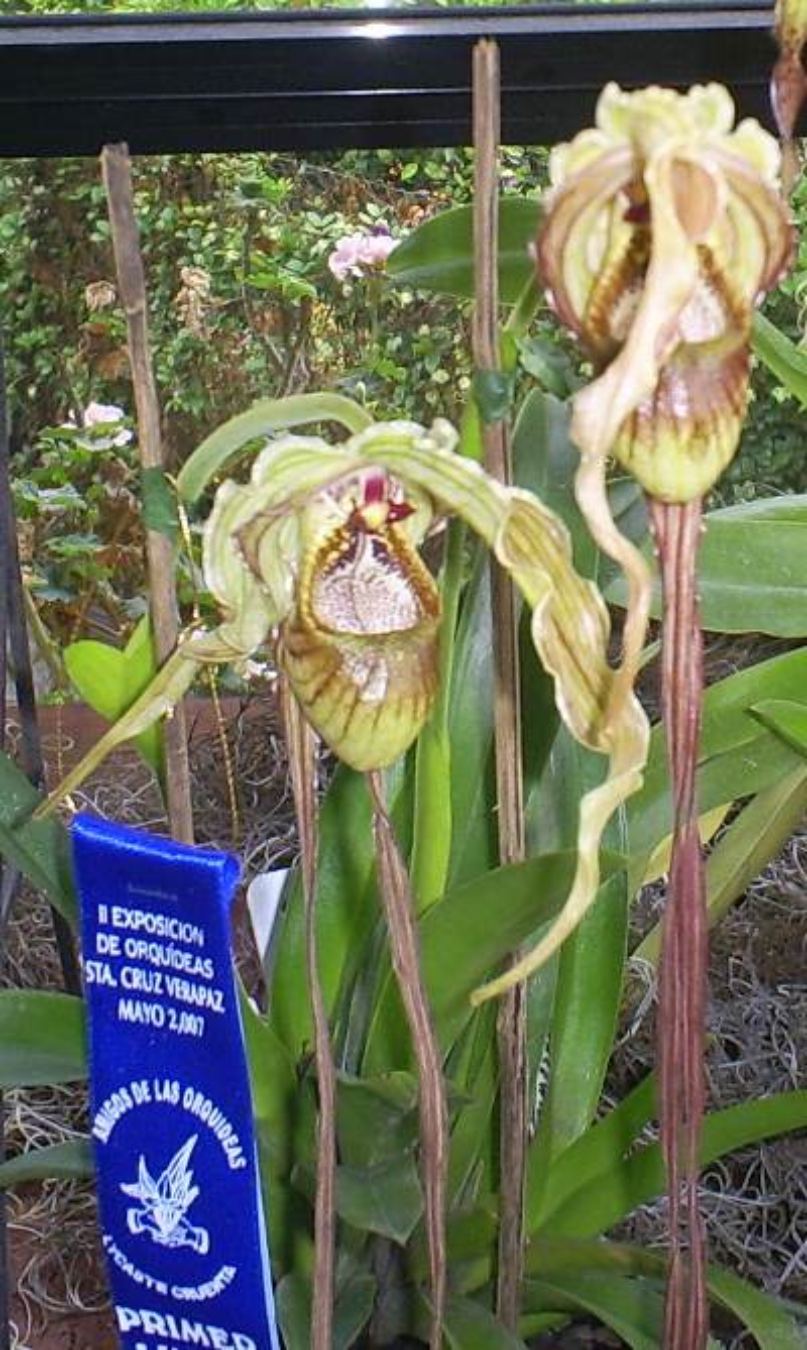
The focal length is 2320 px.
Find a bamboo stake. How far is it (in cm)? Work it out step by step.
Pixel: (505, 654)
Opposite edges: (485, 49), (515, 1320)
Apparent size = sqrt((515 - 485)^2 + (1320 - 49)^2) = 1271 px
Real size ≈ 36.6 cm
Depth = focal length * real size / apparent size = 2320 * 36.6 / 1271 = 66.8 cm
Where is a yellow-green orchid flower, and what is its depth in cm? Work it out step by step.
Pixel: (388, 610)
Opposite edges: (214, 509), (642, 751)
Apparent size = sqrt((642 - 214)^2 + (751 - 509)^2) = 492 px
Real size ≈ 12.7 cm
Depth = focal length * real size / apparent size = 2320 * 12.7 / 492 = 59.9 cm
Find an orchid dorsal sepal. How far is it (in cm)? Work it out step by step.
Pixel: (658, 297)
Opposite edges: (622, 697), (670, 91)
Apparent size = sqrt((670 - 622)^2 + (697 - 91)^2) = 608 px
Real size ≈ 13.6 cm
Depth = focal length * real size / apparent size = 2320 * 13.6 / 608 = 51.9 cm
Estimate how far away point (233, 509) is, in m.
0.60
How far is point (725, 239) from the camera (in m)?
0.52
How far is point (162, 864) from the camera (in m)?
0.62
